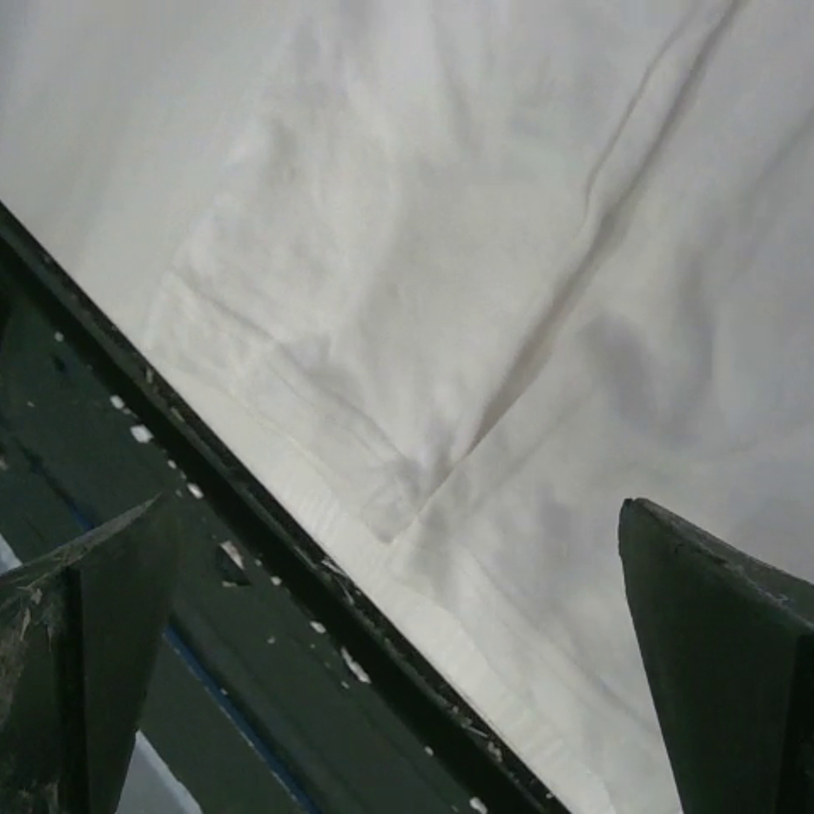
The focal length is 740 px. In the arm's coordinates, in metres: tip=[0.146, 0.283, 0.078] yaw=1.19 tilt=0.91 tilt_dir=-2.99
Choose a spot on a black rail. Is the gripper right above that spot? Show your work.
Black rail: at (122, 441)
Where the gripper would land: (523, 464)
Gap right in the image ≈ -0.178 m
Gap up in the image ≈ -0.011 m, ignoring height (the point only appears above the landing spot because of the viewpoint)
Image right, in the arm's axes = (cos(yaw), sin(yaw)) = (cos(1.19), sin(1.19)) = (0.372, 0.928)
Image up, in the arm's axes = (-sin(yaw), cos(yaw)) = (-0.928, 0.372)
Move = gap right × image right + gap up × image up = -0.178 × (0.372, 0.928) + (-0.011) × (-0.928, 0.372) = (-0.056, -0.169) m
Goal = tip + move = (0.146, 0.283) + (-0.056, -0.169) = (0.090, 0.114) m
Length of the move = √((-0.056)² + (-0.169)²) = 0.178 m
Lined up (within 0.02 m)? 0.178 ≥ 0.02, so no
